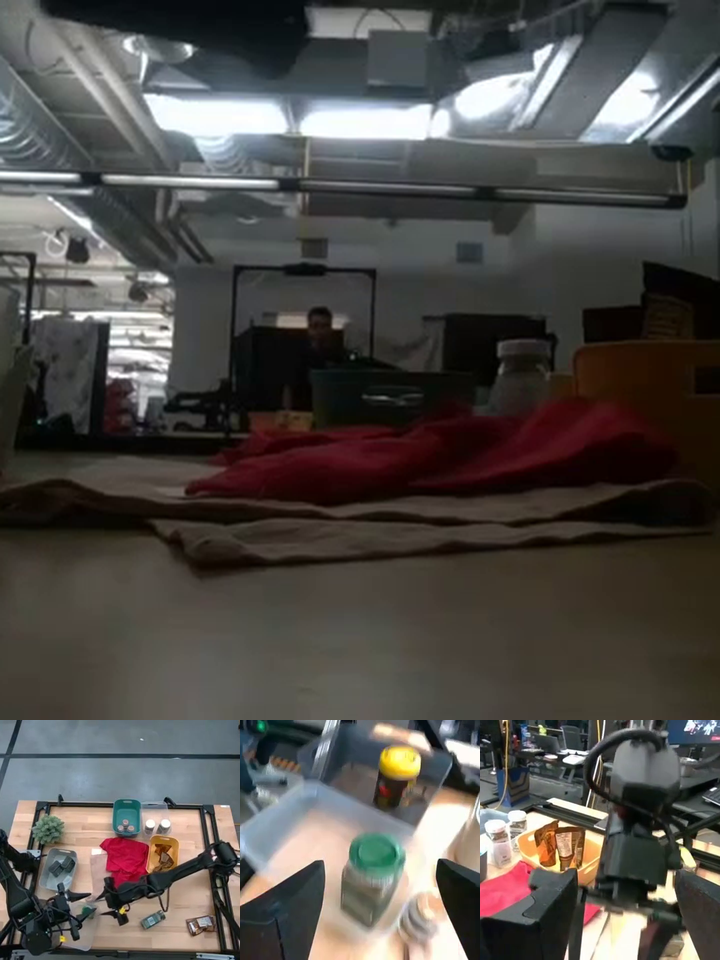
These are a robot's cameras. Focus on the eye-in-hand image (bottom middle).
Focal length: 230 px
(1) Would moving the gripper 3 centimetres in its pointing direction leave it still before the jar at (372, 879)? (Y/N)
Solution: Y
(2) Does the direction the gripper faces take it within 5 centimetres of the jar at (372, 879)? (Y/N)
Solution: Y
